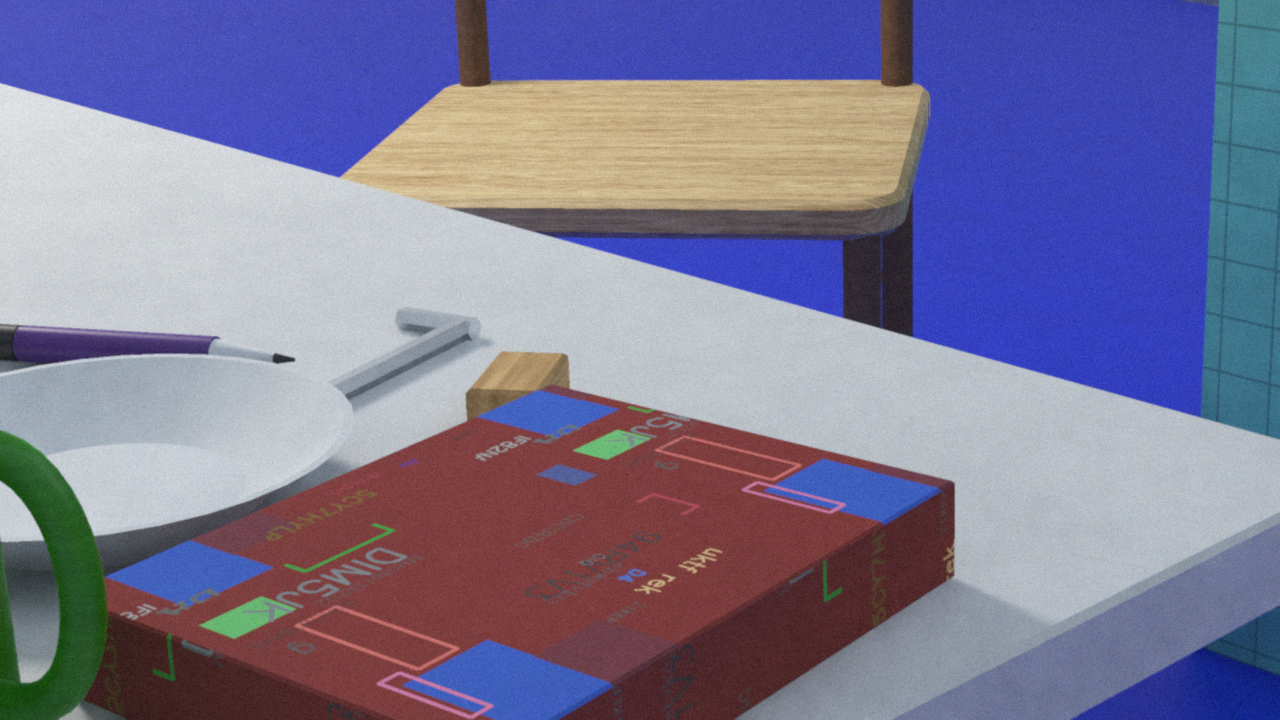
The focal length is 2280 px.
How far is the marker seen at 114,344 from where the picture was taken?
0.794 m.

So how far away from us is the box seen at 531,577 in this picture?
0.550 m.

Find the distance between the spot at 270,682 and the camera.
0.507 m.

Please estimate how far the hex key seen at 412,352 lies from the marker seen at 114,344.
0.105 m.

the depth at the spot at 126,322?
0.851 m.

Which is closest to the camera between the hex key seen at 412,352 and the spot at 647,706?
The spot at 647,706.

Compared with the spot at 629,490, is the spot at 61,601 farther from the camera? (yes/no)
No.

